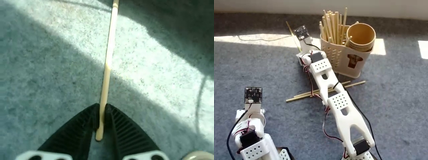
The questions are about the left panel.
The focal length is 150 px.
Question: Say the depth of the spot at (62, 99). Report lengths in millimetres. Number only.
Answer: 131

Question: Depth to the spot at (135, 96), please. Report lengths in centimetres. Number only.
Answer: 13.8

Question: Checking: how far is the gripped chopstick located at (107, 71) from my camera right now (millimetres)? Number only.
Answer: 140

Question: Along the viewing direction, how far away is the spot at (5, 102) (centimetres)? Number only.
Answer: 12.7

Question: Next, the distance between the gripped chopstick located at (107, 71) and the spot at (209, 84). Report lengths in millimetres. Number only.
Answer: 98

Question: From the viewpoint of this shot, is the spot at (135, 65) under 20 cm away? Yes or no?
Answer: Yes.

